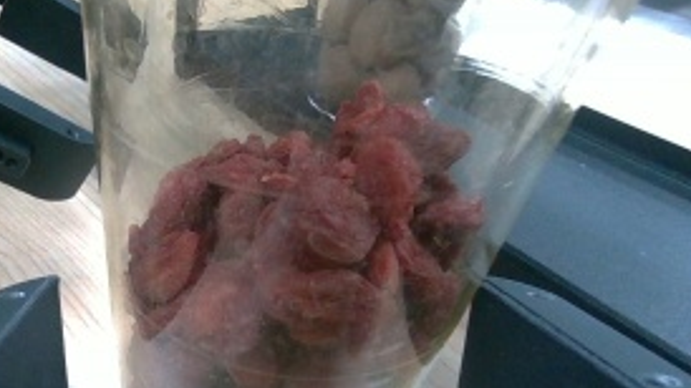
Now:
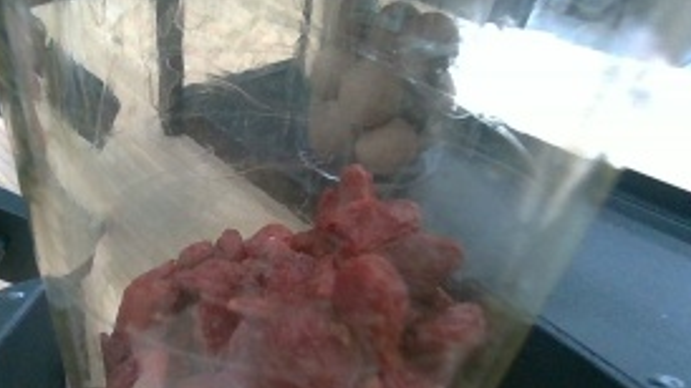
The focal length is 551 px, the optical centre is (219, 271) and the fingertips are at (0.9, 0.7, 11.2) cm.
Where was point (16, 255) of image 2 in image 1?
[41, 164]
